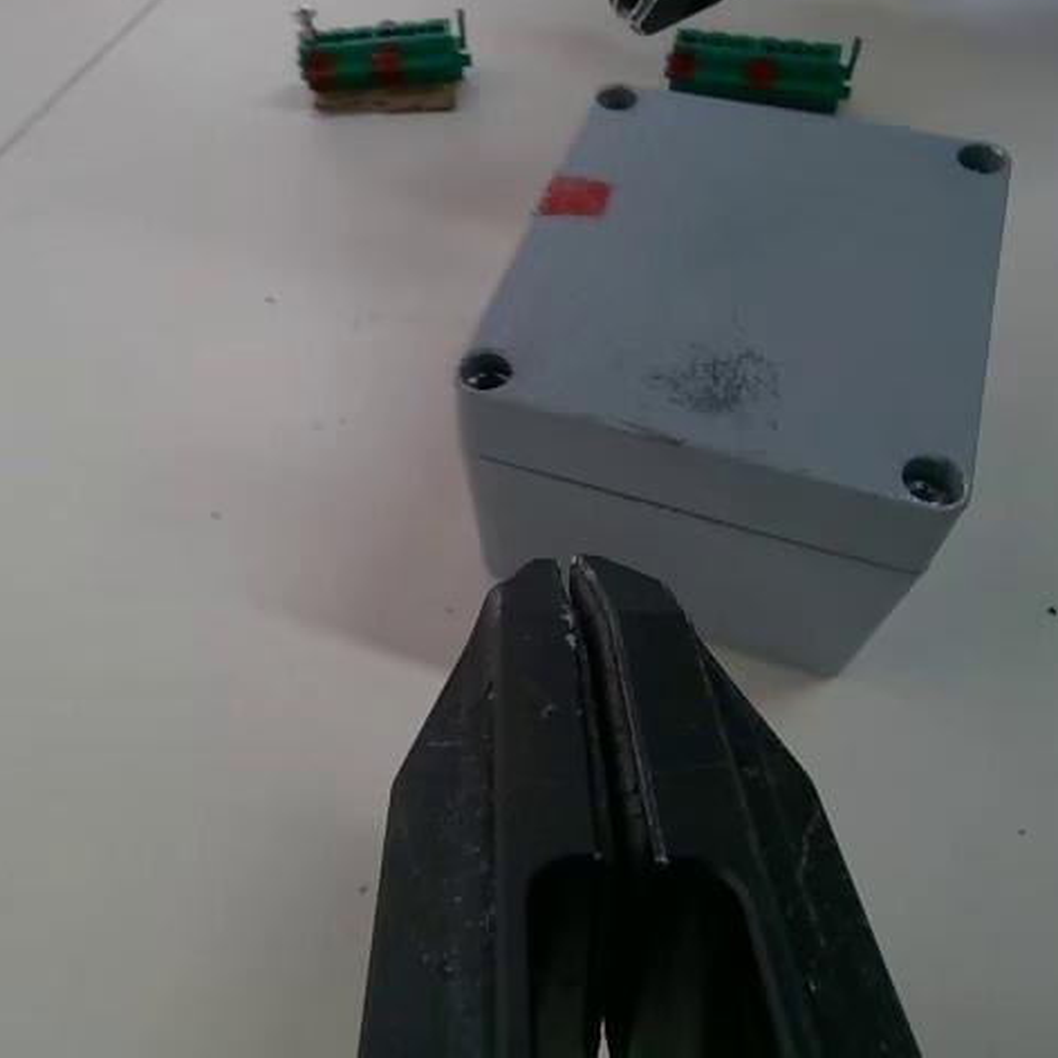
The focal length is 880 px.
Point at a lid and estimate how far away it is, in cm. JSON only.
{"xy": [760, 321], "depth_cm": 12.5}
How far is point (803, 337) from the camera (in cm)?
12.3
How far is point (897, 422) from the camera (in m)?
0.115
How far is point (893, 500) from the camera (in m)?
0.112
